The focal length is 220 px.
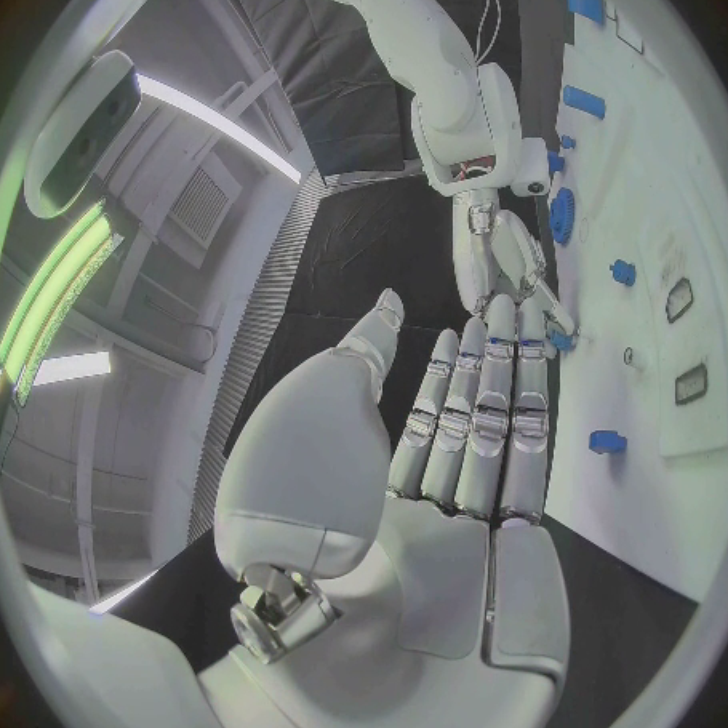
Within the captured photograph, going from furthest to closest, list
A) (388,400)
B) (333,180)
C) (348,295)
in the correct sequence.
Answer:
(333,180) > (348,295) > (388,400)

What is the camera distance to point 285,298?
1291 mm

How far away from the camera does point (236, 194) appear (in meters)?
1.812

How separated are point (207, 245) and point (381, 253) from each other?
6.112ft

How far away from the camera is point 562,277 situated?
20.8 centimetres

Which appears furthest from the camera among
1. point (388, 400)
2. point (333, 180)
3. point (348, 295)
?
point (333, 180)

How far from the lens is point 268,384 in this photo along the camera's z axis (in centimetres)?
109.5

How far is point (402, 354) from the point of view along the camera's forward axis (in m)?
0.803

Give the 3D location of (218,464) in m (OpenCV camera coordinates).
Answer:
(-0.998, 0.540, 1.235)

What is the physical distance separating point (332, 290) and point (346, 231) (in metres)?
0.303

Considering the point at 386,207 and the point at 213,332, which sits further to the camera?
the point at 213,332

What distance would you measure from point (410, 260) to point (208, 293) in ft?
6.060

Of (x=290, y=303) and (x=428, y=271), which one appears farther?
(x=290, y=303)

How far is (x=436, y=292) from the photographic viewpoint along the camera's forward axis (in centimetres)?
78.3

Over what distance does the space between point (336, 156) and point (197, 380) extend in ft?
5.718

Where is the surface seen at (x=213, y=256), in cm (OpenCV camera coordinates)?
(-151.6, -86.5, 180.7)

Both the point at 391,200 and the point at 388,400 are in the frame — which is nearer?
the point at 388,400

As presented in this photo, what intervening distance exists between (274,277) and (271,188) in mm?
1107

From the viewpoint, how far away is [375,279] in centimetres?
94.2

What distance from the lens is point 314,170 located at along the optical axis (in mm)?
1620

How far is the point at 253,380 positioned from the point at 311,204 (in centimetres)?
108.8

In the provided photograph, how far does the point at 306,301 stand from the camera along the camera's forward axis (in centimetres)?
114.1

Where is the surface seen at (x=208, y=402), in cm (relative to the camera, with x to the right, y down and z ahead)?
(-121.2, 23.0, 144.5)
